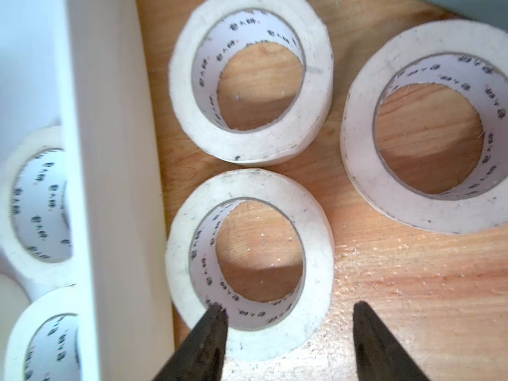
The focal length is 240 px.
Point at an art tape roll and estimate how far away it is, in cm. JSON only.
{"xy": [464, 55], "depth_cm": 14.1}
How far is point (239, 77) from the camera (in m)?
0.203
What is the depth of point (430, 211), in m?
0.140
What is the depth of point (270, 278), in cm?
19.3
